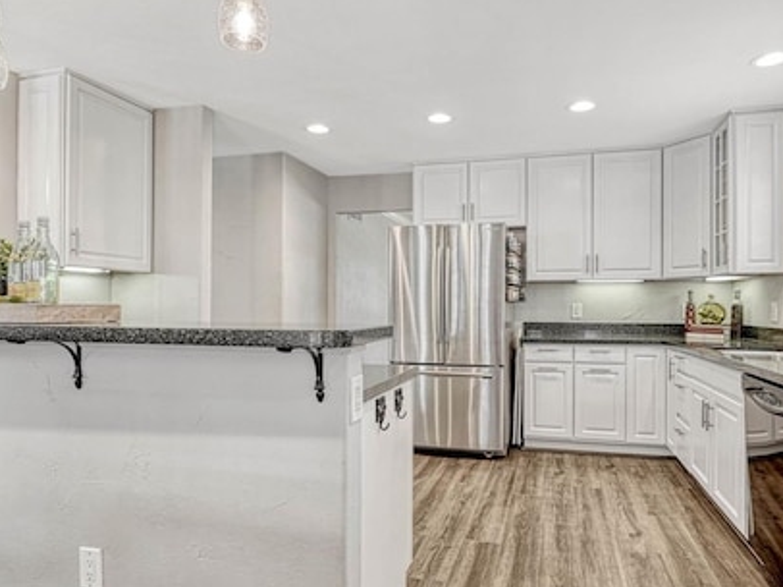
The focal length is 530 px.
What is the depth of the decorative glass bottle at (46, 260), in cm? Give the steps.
Endpoints: (40, 216), (48, 304)
Real size ≈ 30.4 cm
Apparent size = √((48 − 40)² + (304 − 216)²) = 88 px
Depth = focal length × real size / apparent size = 530 × 30.4 / 88 = 183.1 cm
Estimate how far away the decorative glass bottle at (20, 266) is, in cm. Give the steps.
Endpoints: (22, 221), (18, 301)
Real size ≈ 26.6 cm
Apparent size = √((22 − 18)² + (301 − 221)²) = 80 px
Depth = focal length × real size / apparent size = 530 × 26.6 / 80 = 176.2 cm
